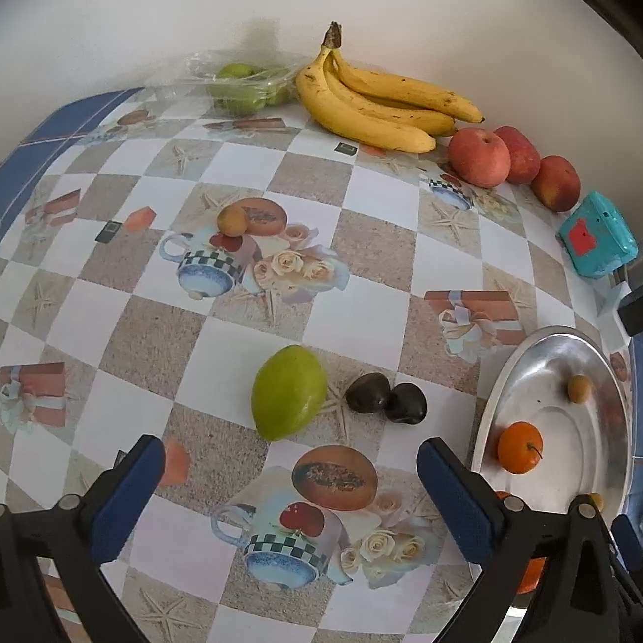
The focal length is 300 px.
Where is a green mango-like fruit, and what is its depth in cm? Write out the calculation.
Position in the image: (290, 387)
Edges: (255, 424), (318, 361)
Size in the image = sqrt((318 - 255)^2 + (424 - 361)^2) = 89 px
Real size: about 4.8 cm
Depth = focal length * real size / size in the image = 300 * 4.8 / 89 = 16.2 cm
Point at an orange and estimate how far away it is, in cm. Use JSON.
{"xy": [521, 445], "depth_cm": 15.0}
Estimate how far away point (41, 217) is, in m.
0.233
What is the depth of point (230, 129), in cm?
26.6
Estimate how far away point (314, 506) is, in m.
0.164
